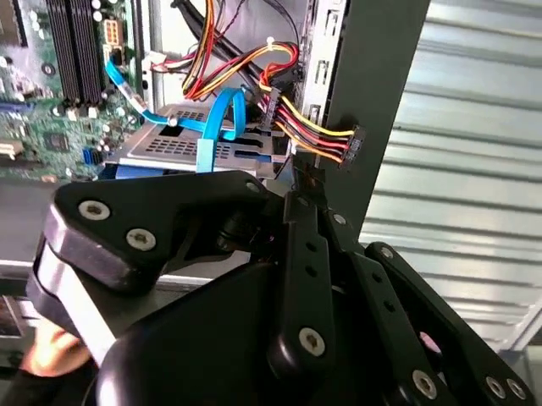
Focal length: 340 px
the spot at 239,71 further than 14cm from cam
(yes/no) Yes.
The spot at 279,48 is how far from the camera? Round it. Depth: 25cm.
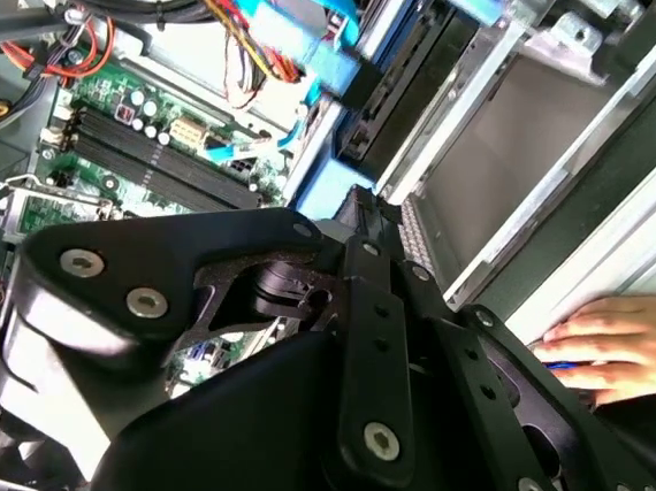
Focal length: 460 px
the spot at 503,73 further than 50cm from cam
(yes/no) No.
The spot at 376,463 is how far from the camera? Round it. Depth: 6cm.
